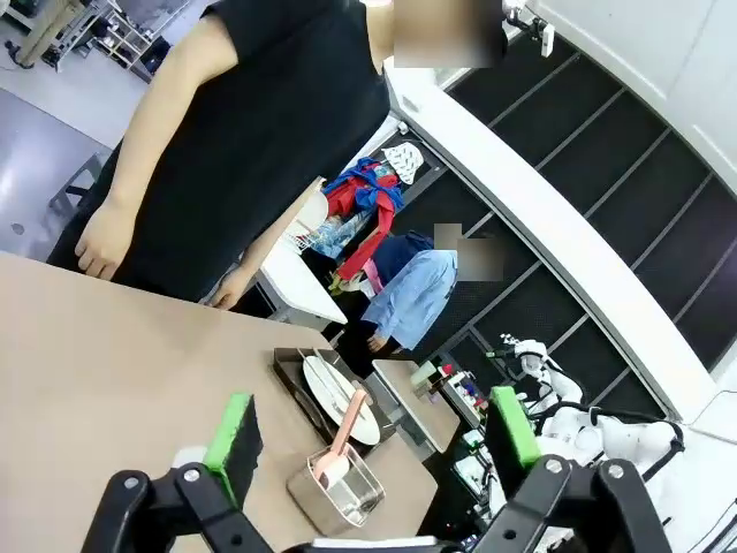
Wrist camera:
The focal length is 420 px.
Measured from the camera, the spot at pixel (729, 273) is 325cm away.
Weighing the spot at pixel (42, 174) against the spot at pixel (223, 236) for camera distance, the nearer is the spot at pixel (223, 236).
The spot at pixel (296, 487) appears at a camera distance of 53cm.
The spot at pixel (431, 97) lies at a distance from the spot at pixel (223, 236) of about 449cm.
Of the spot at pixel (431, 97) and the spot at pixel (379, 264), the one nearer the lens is the spot at pixel (379, 264).
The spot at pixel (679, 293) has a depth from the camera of 344cm.
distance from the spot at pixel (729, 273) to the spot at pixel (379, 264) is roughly 376cm
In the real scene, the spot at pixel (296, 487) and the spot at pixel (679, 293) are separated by 440cm, point to point.
